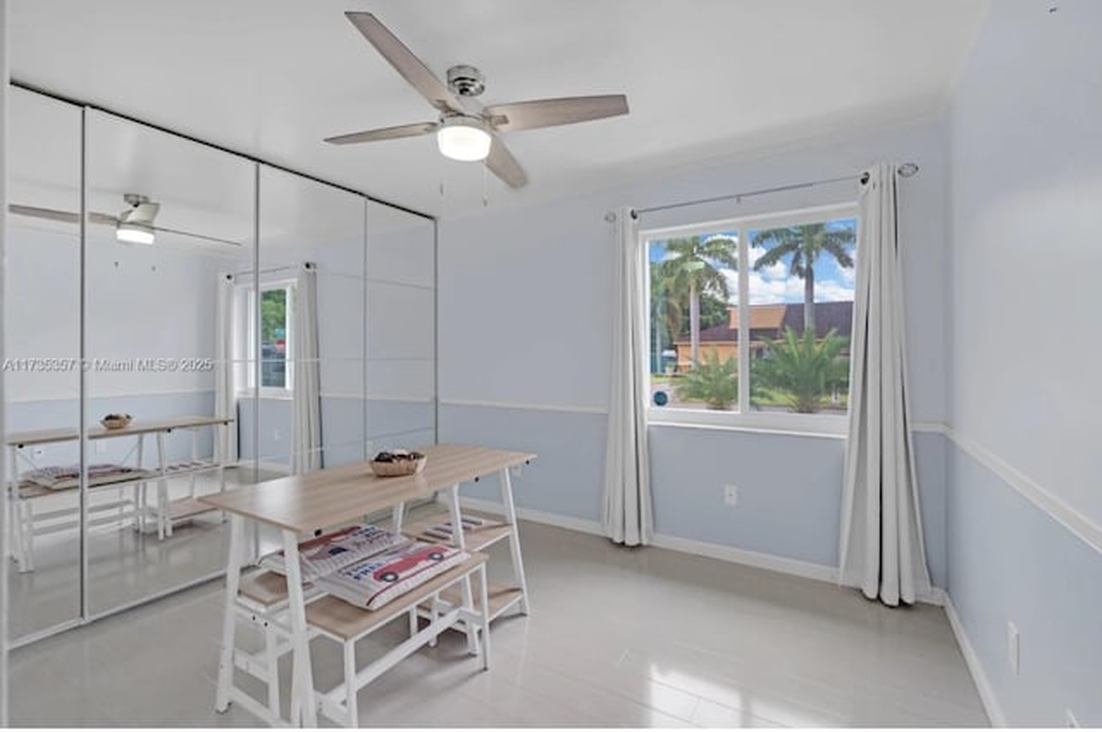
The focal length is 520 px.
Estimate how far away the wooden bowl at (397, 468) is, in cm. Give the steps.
Edges: (370, 470), (424, 466)
Real span ≈ 22.9 cm
Span in pixels = sqrt((424 - 370)^2 + (470 - 466)^2) = 54 px
Depth = focal length * real span / span in pixels = 520 * 22.9 / 54 = 220.5 cm
